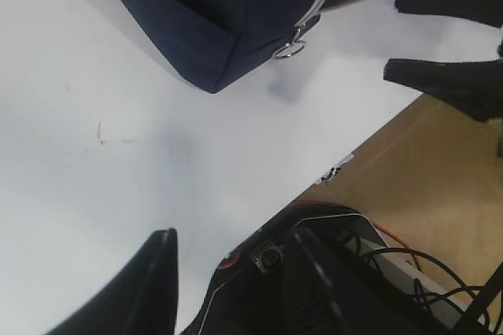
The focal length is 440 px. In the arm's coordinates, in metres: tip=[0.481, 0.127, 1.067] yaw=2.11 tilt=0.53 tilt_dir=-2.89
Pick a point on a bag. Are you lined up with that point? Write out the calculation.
Bag: pixel (222, 7)
Spot straight below the gripper: (174, 223)
Error right in the picture ≈ 0.017 m
Error up in the picture ≈ 0.134 m
Picture right, in the arm's axes = (cos(yaw), sin(yaw)) = (cos(2.11), sin(2.11)) = (-0.513, 0.858)
Picture up, in the arm's axes = (-sin(yaw), cos(yaw)) = (-0.858, -0.513)
Move = error right × picture right + error up × picture up = 0.017 × (-0.513, 0.858) + 0.134 × (-0.858, -0.513) = (-0.124, -0.054) m
Target = tip + move = (0.481, 0.127) + (-0.124, -0.054) = (0.357, 0.073) m
Length of the move = √((-0.124)² + (-0.054)²) = 0.135 m
Lined up (within 0.02 m)? 0.135 ≥ 0.02, so no
